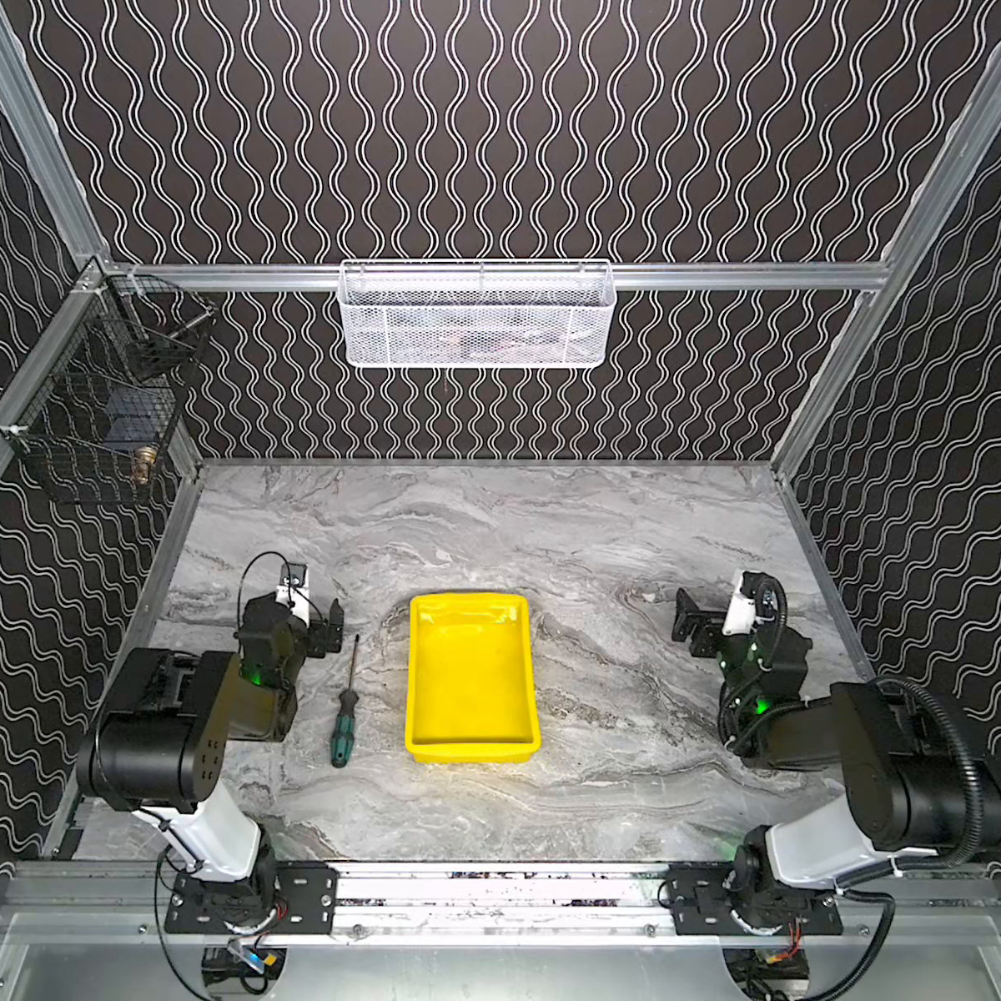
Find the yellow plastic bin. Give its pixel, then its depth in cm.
(473, 687), 92.7 cm
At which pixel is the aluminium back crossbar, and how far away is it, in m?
(120, 279), 0.930 m
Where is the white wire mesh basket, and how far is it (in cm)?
(480, 319), 62.0 cm
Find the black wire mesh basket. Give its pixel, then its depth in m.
(108, 408), 0.925 m
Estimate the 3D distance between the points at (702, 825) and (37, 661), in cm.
90.0
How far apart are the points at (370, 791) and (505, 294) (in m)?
0.65
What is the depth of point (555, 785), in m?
0.85
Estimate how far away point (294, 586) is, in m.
0.83
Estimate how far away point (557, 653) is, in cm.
97.5
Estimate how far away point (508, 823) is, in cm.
81.9
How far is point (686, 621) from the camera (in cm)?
85.2
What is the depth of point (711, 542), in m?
1.11
